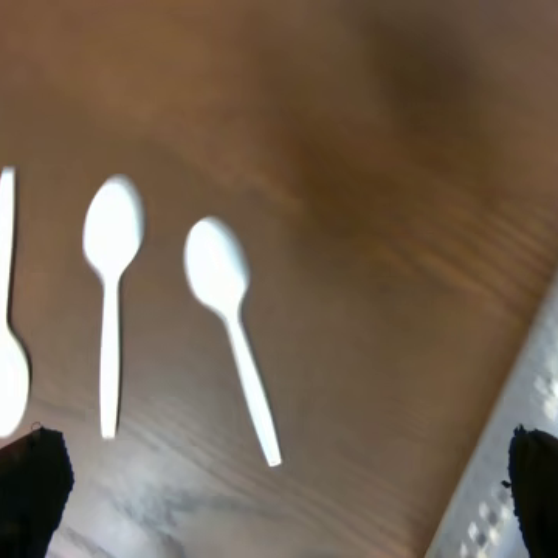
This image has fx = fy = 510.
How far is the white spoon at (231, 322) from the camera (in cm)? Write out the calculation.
Real size ~ 17.0 cm
Opposite edges: (202, 220), (272, 466)
Size in the image = sqrt((272 - 202)**2 + (466 - 220)**2) = 256 px
Depth = focal length * real size / size in the image = 510 * 17.0 / 256 = 33.9 cm
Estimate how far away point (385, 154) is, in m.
0.35
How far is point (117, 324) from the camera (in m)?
0.33
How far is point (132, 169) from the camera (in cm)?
34.3
